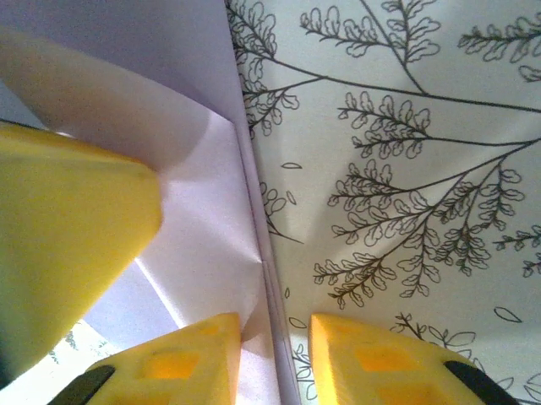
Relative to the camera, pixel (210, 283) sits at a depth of 10.0 centimetres.
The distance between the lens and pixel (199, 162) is 8.8 centimetres.
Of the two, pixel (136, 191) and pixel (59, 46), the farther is pixel (59, 46).
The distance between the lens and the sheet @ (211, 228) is 9.4 centimetres.
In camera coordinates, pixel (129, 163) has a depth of 7.1 centimetres.
